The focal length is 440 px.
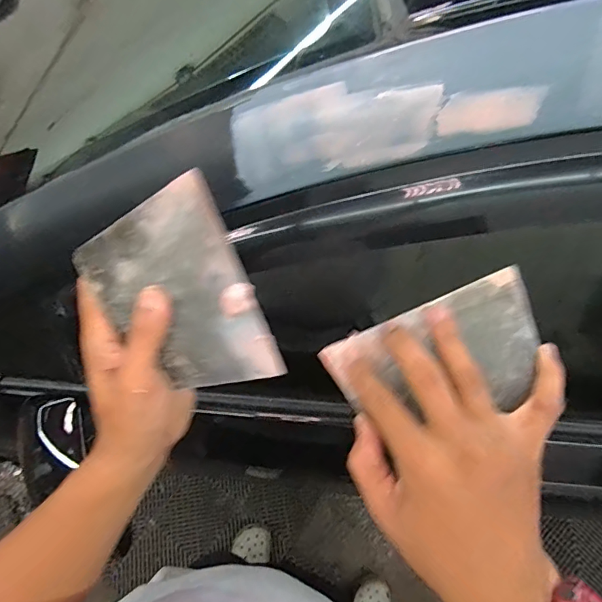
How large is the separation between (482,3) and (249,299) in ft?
0.875

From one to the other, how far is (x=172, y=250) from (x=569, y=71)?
0.948 feet

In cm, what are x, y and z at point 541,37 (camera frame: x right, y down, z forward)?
(15.9, -17.4, 29.2)

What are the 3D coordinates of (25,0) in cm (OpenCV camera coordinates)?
(-66.8, -72.9, 107.2)

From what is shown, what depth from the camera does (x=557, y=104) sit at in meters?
0.302

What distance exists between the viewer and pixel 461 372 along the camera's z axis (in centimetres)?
28.0

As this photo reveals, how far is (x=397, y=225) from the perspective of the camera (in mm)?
391

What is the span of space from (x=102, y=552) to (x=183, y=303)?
215 millimetres

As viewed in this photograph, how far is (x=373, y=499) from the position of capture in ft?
0.940

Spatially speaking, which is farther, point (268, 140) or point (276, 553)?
point (276, 553)

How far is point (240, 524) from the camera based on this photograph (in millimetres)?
1393

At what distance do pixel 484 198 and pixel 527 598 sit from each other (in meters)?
0.271

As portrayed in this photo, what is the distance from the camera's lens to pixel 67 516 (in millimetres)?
328

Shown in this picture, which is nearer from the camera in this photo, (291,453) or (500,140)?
(500,140)

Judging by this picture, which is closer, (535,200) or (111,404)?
(111,404)

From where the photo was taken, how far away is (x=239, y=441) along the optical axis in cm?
146.9

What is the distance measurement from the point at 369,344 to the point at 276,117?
0.620ft

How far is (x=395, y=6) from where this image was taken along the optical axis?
13.13 inches

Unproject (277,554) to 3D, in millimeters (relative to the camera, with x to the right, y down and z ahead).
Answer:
(-72, 782, 1364)

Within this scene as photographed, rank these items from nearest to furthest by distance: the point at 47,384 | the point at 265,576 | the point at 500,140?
the point at 500,140 → the point at 265,576 → the point at 47,384

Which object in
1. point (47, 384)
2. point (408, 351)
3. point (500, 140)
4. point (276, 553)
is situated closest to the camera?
point (408, 351)

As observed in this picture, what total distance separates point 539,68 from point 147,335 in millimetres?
317

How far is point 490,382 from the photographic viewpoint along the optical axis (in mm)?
304
